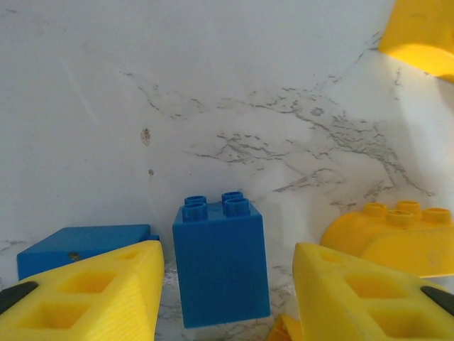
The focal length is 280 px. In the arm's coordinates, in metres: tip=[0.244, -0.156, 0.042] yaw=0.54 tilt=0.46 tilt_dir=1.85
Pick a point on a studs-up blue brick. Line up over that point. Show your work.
Studs-up blue brick: pixel (218, 237)
Where the gripper would land: (228, 254)
Gap right in the picture ≈ -0.004 m
Gap up in the picture ≈ 0.006 m
Picture right, in the arm's axes = (cos(yaw), sin(yaw)) = (cos(0.54), sin(0.54)) = (0.858, 0.514)
Picture up, in the arm's axes = (-sin(yaw), cos(yaw)) = (-0.514, 0.858)
Move = gap right × picture right + gap up × picture up = -0.004 × (0.858, 0.514) + 0.006 × (-0.514, 0.858) = (-0.007, 0.003) m
Goal = tip + move = (0.244, -0.156) + (-0.007, 0.003) = (0.237, -0.153) m
Length of the move = √((-0.007)² + 0.003²) = 0.008 m
Lined up already (within 0.02 m)? 0.008 < 0.02, so yes
